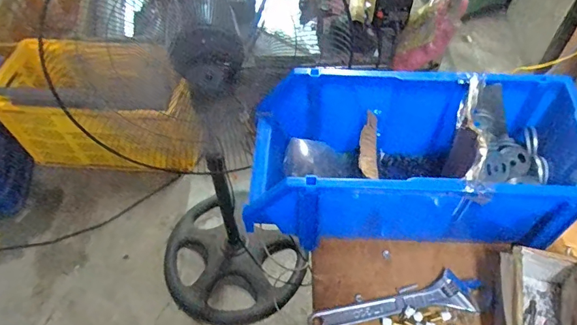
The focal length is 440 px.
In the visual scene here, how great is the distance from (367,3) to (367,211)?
1.520 metres

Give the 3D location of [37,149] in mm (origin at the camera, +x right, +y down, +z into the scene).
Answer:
(-916, -45, 1654)

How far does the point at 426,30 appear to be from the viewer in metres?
1.616

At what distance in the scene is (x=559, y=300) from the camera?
0.580 metres

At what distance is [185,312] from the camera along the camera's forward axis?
1.433 metres

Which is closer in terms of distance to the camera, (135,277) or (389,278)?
(389,278)

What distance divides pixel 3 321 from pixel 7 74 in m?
0.797

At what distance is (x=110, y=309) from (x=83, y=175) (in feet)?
1.675

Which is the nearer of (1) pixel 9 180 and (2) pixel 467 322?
(2) pixel 467 322

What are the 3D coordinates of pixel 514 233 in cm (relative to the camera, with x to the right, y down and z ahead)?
(31.6, 9.9, 59.8)

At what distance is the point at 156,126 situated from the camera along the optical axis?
1.518 metres

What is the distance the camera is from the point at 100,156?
5.467 ft

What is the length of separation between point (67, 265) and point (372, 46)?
140.0 cm

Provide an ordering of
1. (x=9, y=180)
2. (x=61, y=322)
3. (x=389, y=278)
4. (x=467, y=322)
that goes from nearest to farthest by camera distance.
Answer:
(x=467, y=322), (x=389, y=278), (x=61, y=322), (x=9, y=180)

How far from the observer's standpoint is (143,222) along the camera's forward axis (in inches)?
63.19

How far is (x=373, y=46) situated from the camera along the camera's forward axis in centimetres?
178.9

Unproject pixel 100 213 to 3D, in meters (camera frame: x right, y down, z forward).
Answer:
(-0.698, 0.192, 1.667)

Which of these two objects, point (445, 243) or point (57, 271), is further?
point (57, 271)

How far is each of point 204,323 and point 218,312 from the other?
0.056 meters

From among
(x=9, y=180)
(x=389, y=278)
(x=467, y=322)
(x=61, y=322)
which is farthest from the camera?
(x=9, y=180)

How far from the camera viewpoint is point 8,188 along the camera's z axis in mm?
1671

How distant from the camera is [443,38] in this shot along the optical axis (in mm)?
1578

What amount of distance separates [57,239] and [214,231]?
0.575 metres
